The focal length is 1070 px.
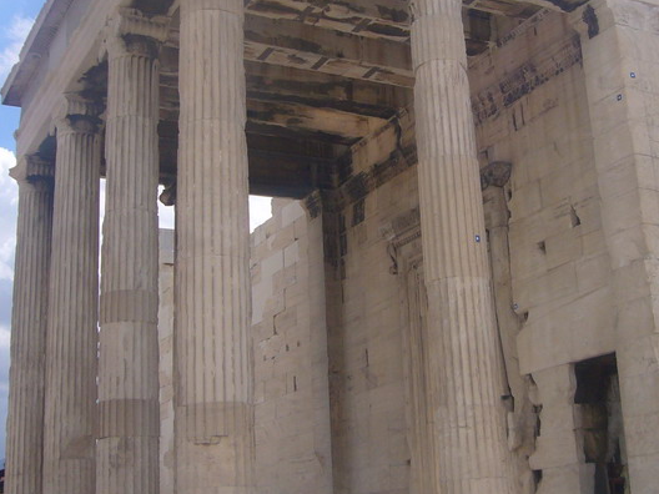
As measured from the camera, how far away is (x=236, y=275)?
11024 mm

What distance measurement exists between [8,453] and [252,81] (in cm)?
718

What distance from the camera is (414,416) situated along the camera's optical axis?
18124 millimetres

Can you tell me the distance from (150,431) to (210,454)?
10.2ft

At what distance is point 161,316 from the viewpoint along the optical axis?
28729 millimetres

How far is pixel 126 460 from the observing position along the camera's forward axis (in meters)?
13.2

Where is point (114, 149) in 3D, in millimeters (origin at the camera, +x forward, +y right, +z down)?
(14217, -2793, -1281)

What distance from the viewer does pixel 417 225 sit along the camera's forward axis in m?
18.3

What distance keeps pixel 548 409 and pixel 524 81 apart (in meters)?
5.03

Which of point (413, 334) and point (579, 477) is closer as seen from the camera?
point (579, 477)

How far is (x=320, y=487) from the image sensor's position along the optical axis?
65.9 ft

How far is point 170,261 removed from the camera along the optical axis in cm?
2744

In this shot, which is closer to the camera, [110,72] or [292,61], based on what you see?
[110,72]

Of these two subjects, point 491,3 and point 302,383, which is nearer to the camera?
point 491,3

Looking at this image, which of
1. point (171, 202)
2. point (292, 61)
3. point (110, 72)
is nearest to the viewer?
point (110, 72)

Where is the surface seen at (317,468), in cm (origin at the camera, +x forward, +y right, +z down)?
(2020, -21, 414)

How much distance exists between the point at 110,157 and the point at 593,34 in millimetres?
6716

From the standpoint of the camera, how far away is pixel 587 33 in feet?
47.6

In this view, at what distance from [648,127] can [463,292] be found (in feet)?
12.7

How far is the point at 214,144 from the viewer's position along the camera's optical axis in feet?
37.2

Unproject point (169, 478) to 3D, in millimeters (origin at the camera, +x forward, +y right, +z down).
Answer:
(29335, -4279, 6212)

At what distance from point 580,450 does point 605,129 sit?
439cm

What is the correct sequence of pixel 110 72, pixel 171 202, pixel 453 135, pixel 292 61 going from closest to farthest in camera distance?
pixel 453 135, pixel 110 72, pixel 292 61, pixel 171 202
